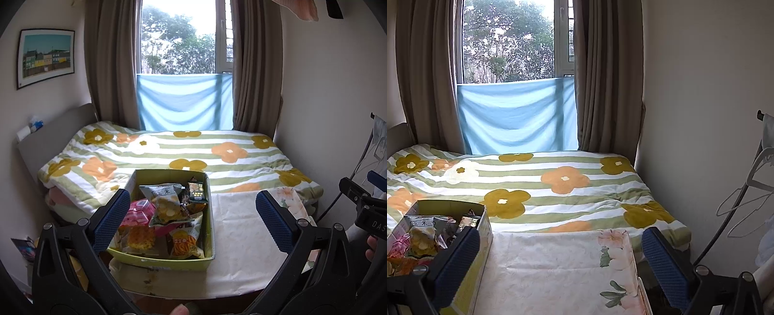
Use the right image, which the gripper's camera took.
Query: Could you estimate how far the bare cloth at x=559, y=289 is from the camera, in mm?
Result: It's roughly 374 mm from the lens.
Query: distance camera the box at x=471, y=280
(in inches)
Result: It's 12 in away.
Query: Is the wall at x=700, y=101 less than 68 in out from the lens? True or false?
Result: True
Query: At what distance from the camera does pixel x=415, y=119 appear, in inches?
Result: Close to 48 in.
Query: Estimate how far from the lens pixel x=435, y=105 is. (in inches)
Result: Roughly 54 in.
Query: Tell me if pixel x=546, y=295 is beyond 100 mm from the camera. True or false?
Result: True
